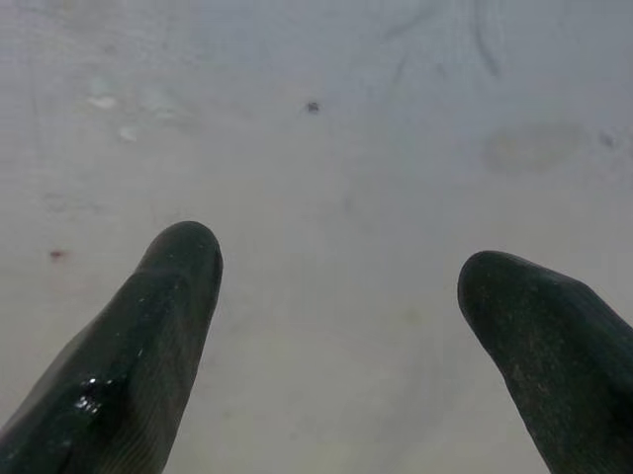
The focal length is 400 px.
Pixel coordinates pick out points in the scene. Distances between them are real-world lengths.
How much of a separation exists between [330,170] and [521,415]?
0.263 meters

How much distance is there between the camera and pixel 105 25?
0.259m

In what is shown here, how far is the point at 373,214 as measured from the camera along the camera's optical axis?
0.344 metres

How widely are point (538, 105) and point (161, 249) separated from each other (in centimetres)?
31.5

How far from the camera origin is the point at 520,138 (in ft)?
1.049

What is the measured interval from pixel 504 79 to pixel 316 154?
151 millimetres

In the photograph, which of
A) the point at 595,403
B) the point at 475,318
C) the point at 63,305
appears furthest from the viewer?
the point at 63,305

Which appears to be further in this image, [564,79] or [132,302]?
[564,79]

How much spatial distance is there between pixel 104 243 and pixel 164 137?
103mm

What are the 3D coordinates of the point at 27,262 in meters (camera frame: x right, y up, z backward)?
(-0.238, -0.022, -0.326)

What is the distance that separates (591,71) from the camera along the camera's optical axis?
0.299 meters

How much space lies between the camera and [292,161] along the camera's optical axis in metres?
0.320

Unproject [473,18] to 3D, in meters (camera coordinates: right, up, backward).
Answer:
(0.110, 0.154, -0.284)

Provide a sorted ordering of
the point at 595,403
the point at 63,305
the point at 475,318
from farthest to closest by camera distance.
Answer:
the point at 63,305
the point at 475,318
the point at 595,403

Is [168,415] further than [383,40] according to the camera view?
No

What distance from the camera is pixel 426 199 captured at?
0.341 m

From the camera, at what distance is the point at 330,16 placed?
27.4cm

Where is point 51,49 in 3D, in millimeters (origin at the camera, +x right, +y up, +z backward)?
(-174, 121, -261)

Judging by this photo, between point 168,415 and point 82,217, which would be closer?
point 168,415

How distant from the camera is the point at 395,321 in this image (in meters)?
0.404

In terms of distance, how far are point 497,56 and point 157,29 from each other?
239 millimetres

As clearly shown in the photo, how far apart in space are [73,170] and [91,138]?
1.18 inches

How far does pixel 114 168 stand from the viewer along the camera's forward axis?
303 mm
